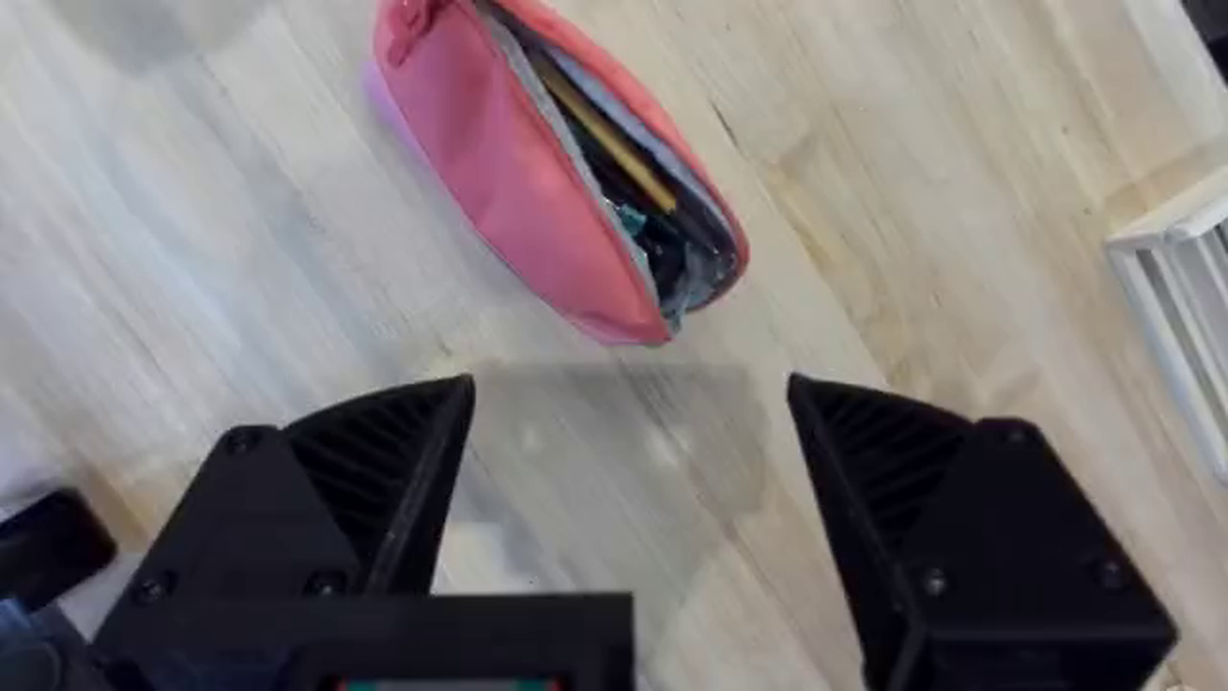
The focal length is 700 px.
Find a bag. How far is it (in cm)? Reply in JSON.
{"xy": [547, 141], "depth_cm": 32.8}
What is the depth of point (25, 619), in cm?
36.2
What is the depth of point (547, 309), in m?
0.41
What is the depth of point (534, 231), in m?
0.35
